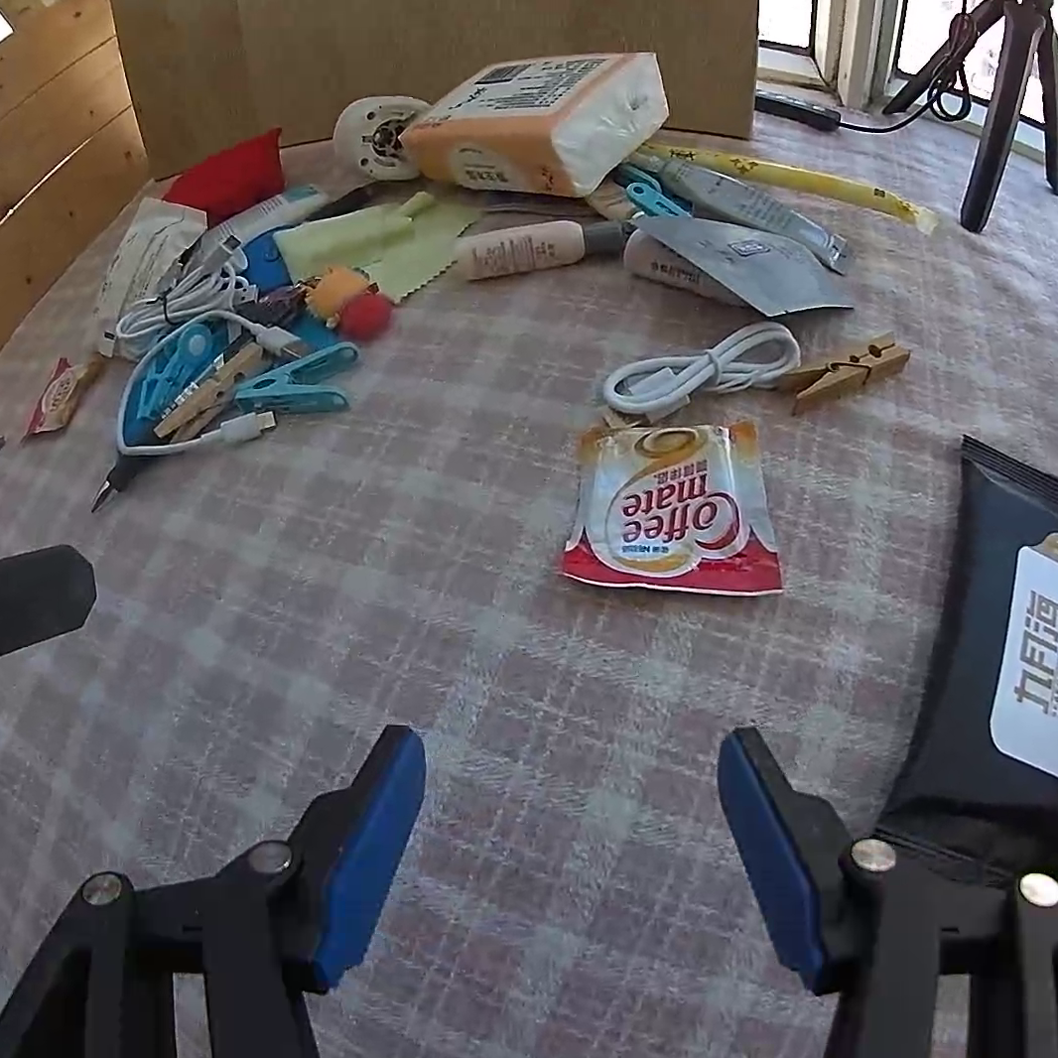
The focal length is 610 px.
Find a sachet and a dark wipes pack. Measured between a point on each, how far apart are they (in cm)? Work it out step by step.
Sachet: pixel (673, 522), depth: about 18.1 cm
Dark wipes pack: pixel (1035, 652), depth: about 14.0 cm
Gap in the image plane: about 11.2 cm
Depth gap = 18.1 - 14.0 = 4.1 cm
Total distance = sqrt(gap in the image plane^2 + depth gap^2) = sqrt(11.2^2 + 4.1^2) = 11.9 cm
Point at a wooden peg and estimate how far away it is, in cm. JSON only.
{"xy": [852, 373], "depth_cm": 19.0}
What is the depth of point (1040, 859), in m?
0.117
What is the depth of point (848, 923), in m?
0.064
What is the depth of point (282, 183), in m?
0.288
